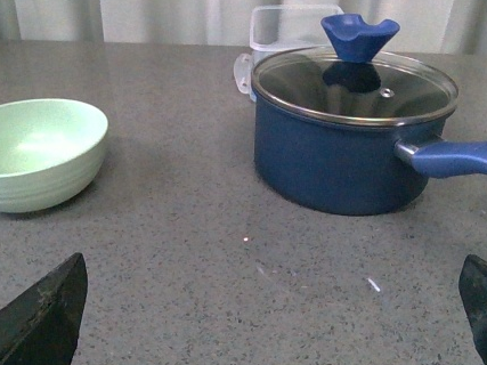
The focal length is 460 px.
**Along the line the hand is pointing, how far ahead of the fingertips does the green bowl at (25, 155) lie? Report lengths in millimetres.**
About 294 millimetres along the axis.

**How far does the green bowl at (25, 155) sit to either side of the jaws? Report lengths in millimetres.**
198 millimetres to the left to line up with the green bowl at (25, 155).

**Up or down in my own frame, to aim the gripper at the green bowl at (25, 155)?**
To aim directly at the green bowl at (25, 155), the end effector must shift, in its own frame, down.

